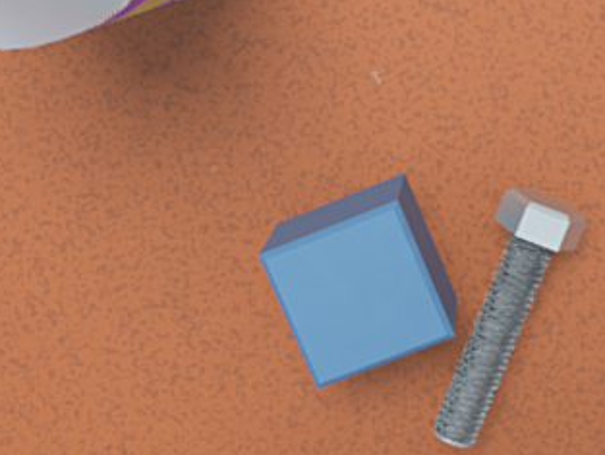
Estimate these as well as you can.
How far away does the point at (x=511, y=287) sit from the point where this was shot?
339 millimeters
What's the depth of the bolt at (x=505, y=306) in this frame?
341 millimeters
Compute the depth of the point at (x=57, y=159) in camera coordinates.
361 millimeters
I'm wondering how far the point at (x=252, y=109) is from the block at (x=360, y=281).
58 millimeters
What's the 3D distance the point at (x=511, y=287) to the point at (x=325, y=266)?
49 millimeters
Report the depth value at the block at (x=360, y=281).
322 millimeters
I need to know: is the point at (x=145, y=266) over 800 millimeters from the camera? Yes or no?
No
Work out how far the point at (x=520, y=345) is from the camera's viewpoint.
357 millimeters
